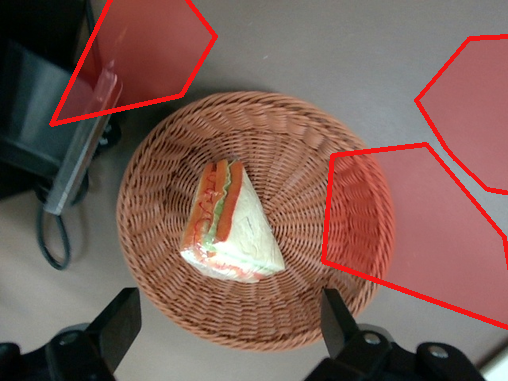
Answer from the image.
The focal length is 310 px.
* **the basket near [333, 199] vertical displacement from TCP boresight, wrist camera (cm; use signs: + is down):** -1.6
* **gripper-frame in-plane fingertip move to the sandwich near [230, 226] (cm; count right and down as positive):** (-0.8, -1.0)
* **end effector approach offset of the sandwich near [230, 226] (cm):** 9.5
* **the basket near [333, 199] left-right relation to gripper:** right
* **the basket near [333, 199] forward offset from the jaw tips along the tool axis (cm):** 18.7
